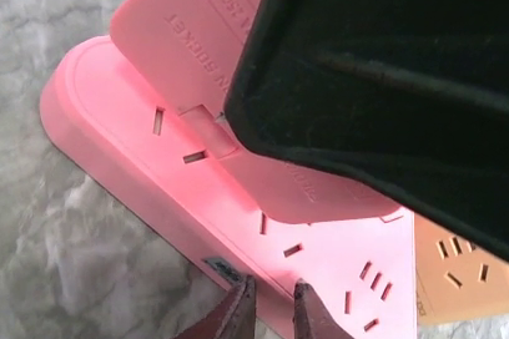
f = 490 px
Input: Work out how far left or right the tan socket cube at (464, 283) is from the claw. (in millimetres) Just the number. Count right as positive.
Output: 79
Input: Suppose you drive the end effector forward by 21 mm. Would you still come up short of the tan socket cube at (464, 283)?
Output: Yes.
